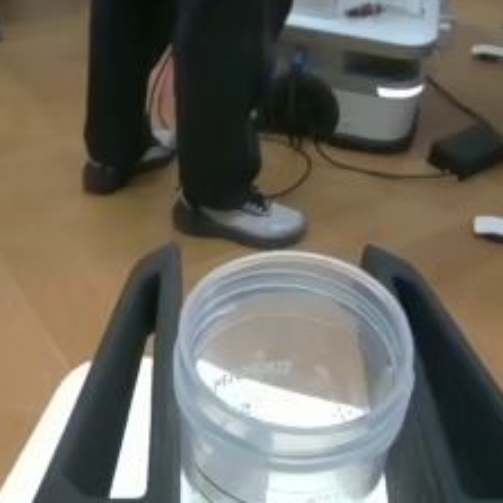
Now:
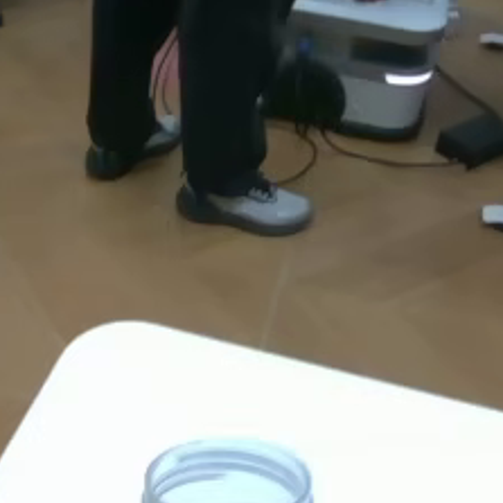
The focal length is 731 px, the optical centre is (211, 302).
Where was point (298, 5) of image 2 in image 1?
[291, 21]
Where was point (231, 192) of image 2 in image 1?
[225, 206]
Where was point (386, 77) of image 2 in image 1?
[379, 91]
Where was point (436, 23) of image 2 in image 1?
[427, 37]
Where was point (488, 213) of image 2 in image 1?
[479, 223]
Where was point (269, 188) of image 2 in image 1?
[263, 201]
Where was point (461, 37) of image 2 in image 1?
[453, 48]
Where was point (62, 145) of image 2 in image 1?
[59, 159]
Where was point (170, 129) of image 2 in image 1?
[166, 143]
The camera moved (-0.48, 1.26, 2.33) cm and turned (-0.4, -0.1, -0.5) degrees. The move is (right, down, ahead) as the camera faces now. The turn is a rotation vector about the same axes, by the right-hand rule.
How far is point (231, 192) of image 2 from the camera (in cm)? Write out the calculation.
In image 1: (225, 206)
Lens distortion: small
Corrected for the turn = (225, 206) rotated by (0.4, 0.1, 0.5) degrees = (227, 201)
Shift in y = 201 - 192 = 9 px, too small to triangulate
Estimated depth: about 143.1 cm
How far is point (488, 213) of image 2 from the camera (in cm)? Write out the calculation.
In image 1: (479, 223)
Lens distortion: small
Corrected for the turn = (479, 223) rotated by (0.4, 0.1, 0.5) degrees = (481, 220)
Shift in x = 481 - 488 = -7 px, too small to triangulate
Estimated depth: about 156.6 cm
